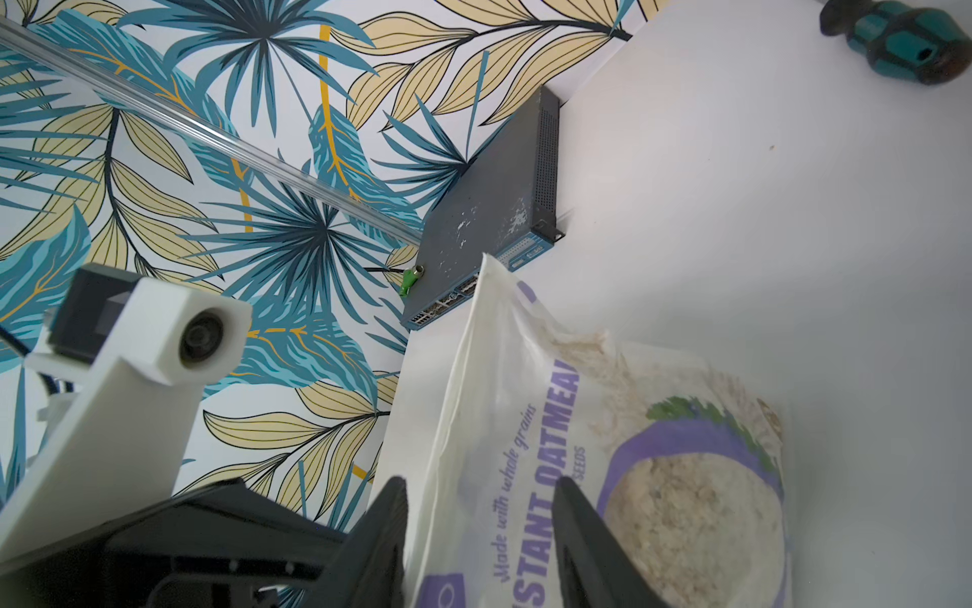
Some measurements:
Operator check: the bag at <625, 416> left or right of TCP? right
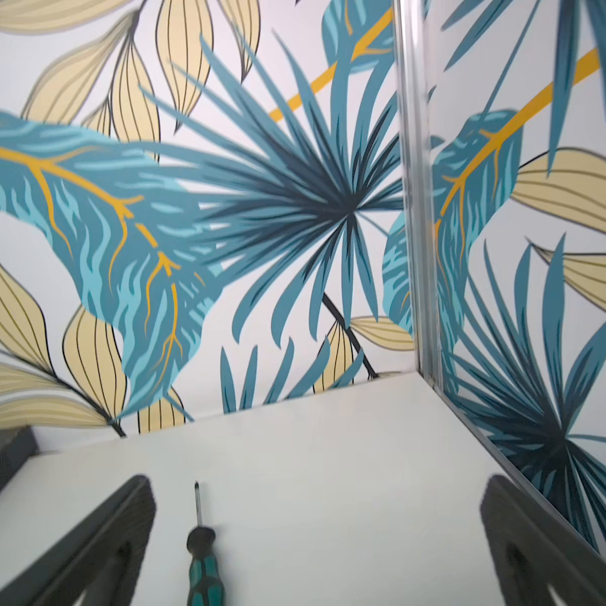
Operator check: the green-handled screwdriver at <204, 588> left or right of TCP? left
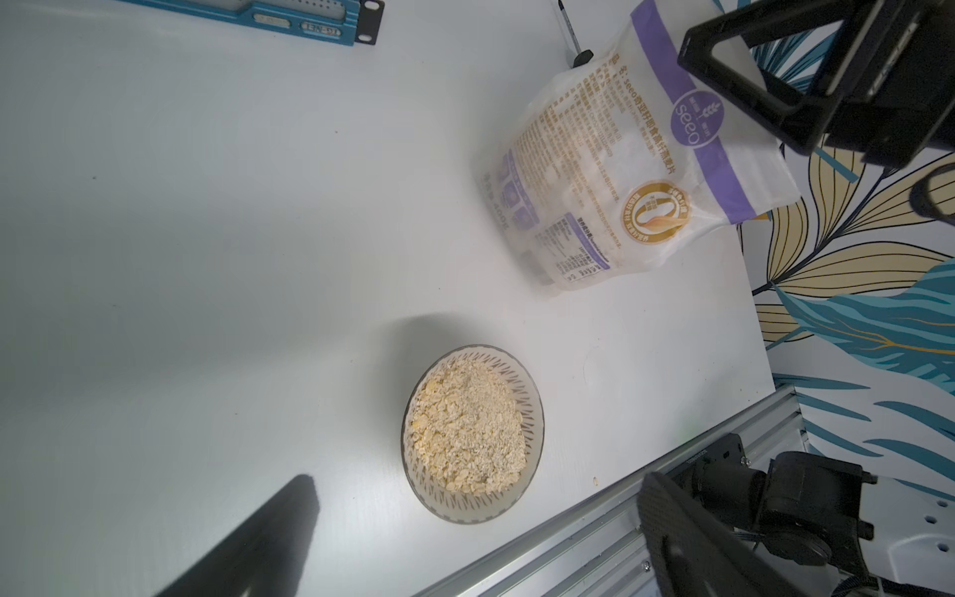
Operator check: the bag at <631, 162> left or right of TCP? right
